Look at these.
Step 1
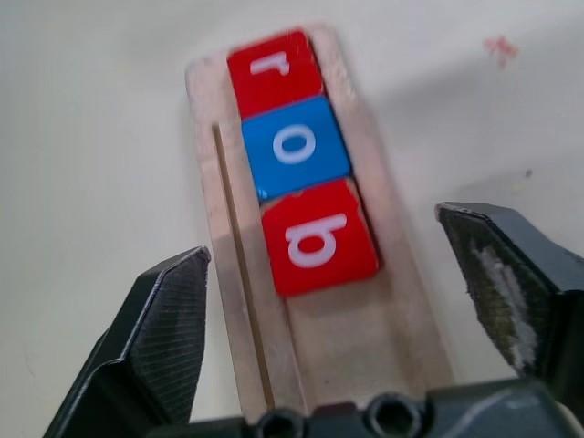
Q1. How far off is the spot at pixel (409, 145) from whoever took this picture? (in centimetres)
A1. Its depth is about 12.3 centimetres.

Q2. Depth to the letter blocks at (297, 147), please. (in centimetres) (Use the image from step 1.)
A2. It's 11.7 centimetres away.

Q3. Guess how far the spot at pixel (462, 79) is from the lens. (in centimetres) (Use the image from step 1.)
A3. About 12.8 centimetres from the camera.

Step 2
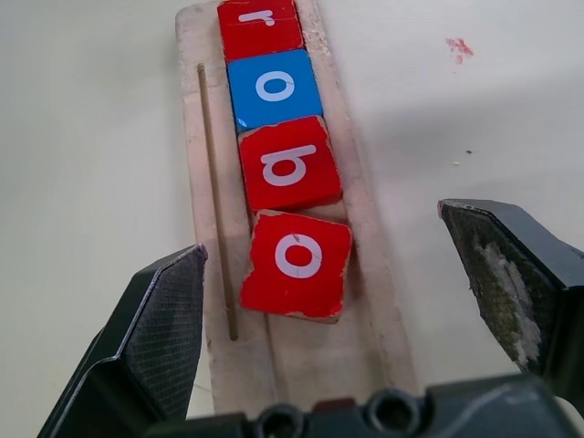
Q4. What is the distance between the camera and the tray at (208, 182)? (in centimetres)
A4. It's roughly 12.4 centimetres from the lens.

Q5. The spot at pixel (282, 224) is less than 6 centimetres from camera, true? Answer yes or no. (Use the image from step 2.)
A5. no

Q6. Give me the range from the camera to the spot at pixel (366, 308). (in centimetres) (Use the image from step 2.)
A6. Roughly 11.3 centimetres.

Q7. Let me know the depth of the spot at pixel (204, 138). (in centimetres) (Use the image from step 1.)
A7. Approximately 12.8 centimetres.

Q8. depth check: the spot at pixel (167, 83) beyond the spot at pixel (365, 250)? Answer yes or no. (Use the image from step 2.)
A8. yes

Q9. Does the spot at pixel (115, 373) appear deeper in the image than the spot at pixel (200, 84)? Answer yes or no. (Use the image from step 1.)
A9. no

